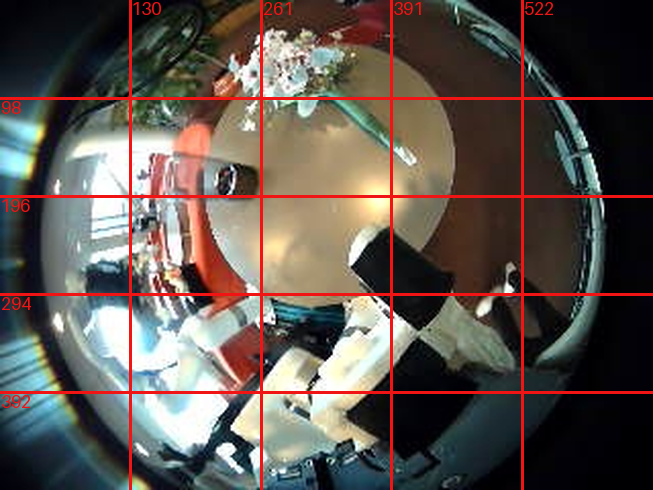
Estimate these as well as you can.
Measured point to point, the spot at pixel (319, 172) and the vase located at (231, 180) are 26.3 cm apart.
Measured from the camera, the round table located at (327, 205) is 36.4 cm away.
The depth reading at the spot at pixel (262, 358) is 46.0 cm.
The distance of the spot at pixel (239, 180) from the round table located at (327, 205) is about 25.6 cm.
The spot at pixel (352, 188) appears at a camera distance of 33.3 cm.
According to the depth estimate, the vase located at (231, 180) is 39.5 cm from the camera.
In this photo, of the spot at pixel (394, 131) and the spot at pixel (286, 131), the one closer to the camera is the spot at pixel (394, 131).
